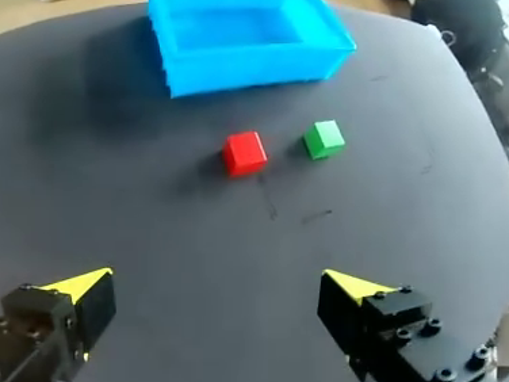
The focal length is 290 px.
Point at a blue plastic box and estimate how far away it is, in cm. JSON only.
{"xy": [234, 27], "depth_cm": 35.5}
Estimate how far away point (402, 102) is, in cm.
37.8
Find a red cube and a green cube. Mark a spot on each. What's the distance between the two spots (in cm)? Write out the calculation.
Red cube: at (244, 149), depth ≈ 25.9 cm
Green cube: at (325, 140), depth ≈ 28.1 cm
Offset across the image ≈ 8.9 cm
Depth offset = 28.1 - 25.9 = 2.2 cm
Straight-line distance = √(offset across the image² + depth offset²) = √(8.9² + 2.2²) = 9.2 cm
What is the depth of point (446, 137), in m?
0.377
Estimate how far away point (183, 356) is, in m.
0.209
